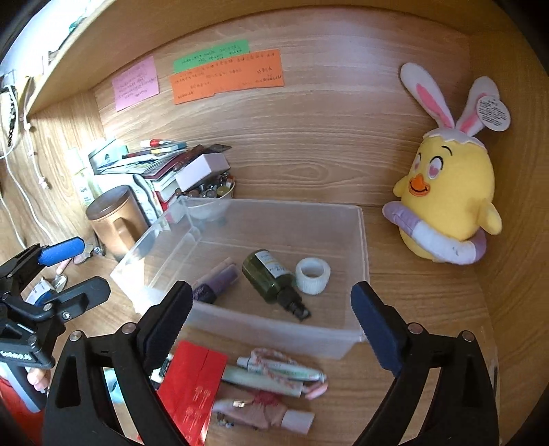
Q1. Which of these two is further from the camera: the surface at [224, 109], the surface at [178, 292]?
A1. the surface at [224, 109]

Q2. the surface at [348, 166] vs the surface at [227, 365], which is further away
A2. the surface at [348, 166]

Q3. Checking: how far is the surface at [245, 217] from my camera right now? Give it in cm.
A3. 28.8 centimetres

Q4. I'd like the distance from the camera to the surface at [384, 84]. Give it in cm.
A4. 22.5 centimetres

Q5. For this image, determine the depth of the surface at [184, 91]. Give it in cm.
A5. 30.3 centimetres

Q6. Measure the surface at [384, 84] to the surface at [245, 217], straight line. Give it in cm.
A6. 28.8 centimetres

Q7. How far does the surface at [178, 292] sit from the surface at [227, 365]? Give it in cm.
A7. 12.8 centimetres

